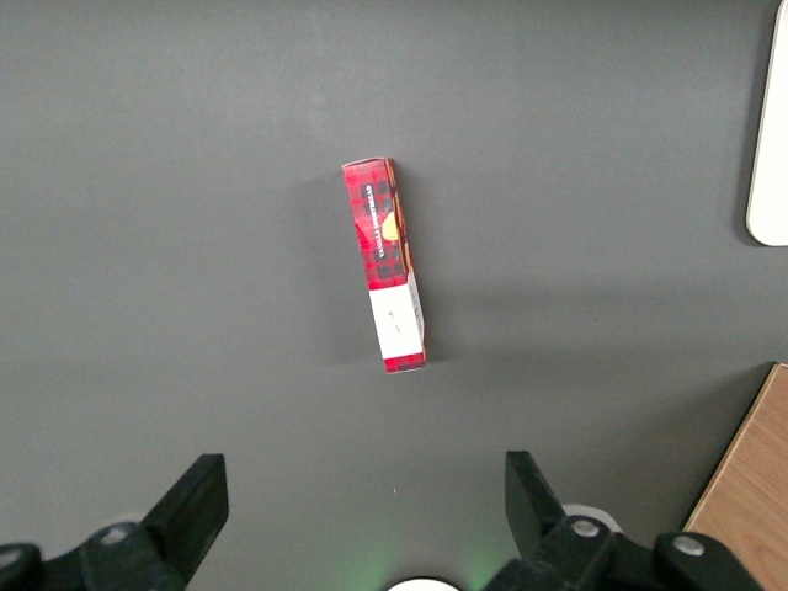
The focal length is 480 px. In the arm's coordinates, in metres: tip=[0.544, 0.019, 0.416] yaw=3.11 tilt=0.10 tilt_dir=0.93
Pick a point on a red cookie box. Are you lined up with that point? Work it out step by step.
Red cookie box: at (387, 265)
Where the gripper would land: (401, 275)
Error right in the image ≈ -0.014 m
Error up in the image ≈ 0.010 m
Image right, in the arm's axes = (cos(yaw), sin(yaw)) = (cos(3.11), sin(3.11)) = (-1.000, 0.032)
Image up, in the arm's axes = (-sin(yaw), cos(yaw)) = (-0.032, -1.000)
Move = error right × image right + error up × image up = -0.014 × (-1.000, 0.032) + 0.010 × (-0.032, -1.000) = (0.014, -0.010) m
Target = tip + move = (0.544, 0.019) + (0.014, -0.010) = (0.558, 0.009) m
Length of the move = √(0.014² + (-0.010)²) = 0.017 m
Lined up (within 0.02 m)? 0.017 < 0.02, so yes
